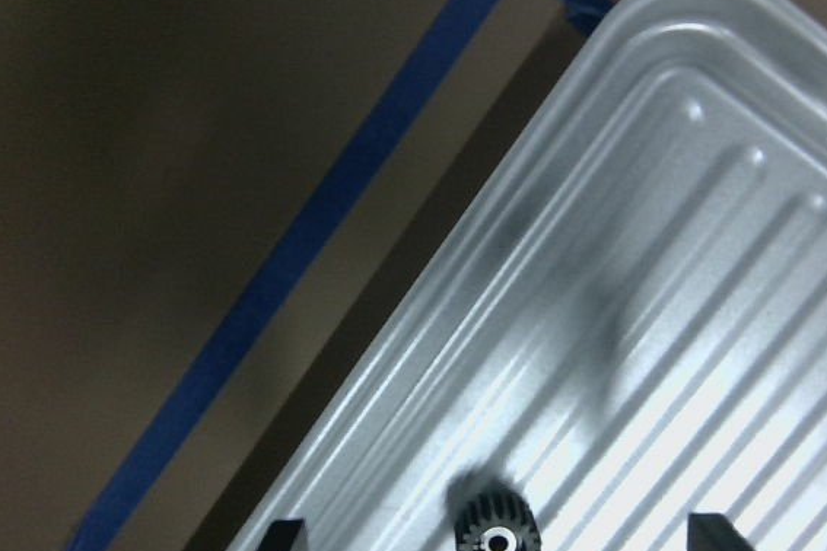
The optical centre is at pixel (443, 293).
Prompt: Locate the small black toothed gear relative to the gripper fingertips. Express the answer as x, y, z in centimeters on the camera axes x right, y down, z forward.
Response: (0.1, 0.1, 0.6)

